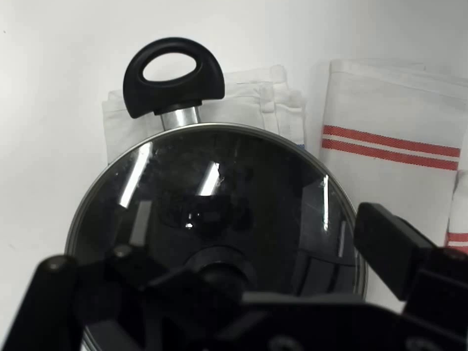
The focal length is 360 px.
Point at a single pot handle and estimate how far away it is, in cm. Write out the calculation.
Pixel: (176, 94)
Opposite edges: (123, 85), (218, 63)
Span in the image = √((218 - 123)² + (85 - 63)²) = 98 px
Physical span ≈ 7.9 cm
Depth = focal length · physical span / span in the image = 360 · 7.9 / 98 = 29.0 cm
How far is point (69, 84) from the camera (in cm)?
40.4
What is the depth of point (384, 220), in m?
0.140
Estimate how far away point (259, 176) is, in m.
0.298
